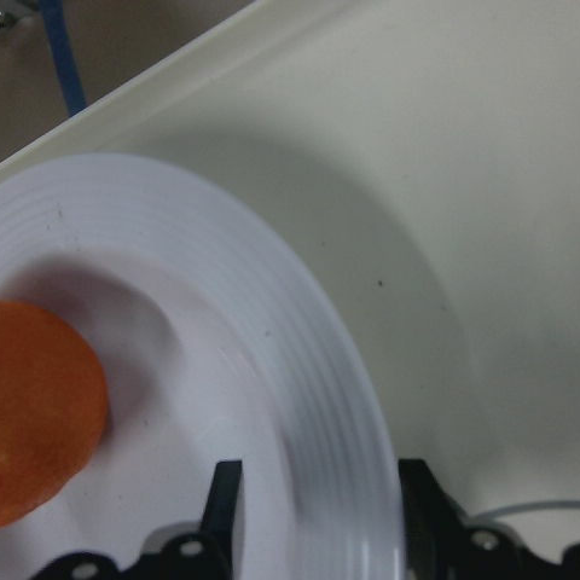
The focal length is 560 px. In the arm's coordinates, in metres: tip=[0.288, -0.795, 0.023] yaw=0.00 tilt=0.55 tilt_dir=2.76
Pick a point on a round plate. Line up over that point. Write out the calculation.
Round plate: pixel (231, 359)
Spot straight below the gripper: (320, 496)
Offset right in the image ≈ -0.030 m
Offset up in the image ≈ 0.039 m
Image right, in the arm's axes = (cos(yaw), sin(yaw)) = (cos(0.00), sin(0.00)) = (1.000, 0.000)
Image up, in the arm's axes = (-sin(yaw), cos(yaw)) = (0.000, 1.000)
Move = offset right × image right + offset up × image up = -0.030 × (1.000, 0.000) + 0.039 × (0.000, 1.000) = (-0.030, 0.039) m
Goal = tip + move = (0.288, -0.795) + (-0.030, 0.039) = (0.258, -0.756) m
Distance to move = √((-0.030)² + 0.039²) = 0.049 m
Already lined up (within 0.02 m)? 0.049 ≥ 0.02, so no
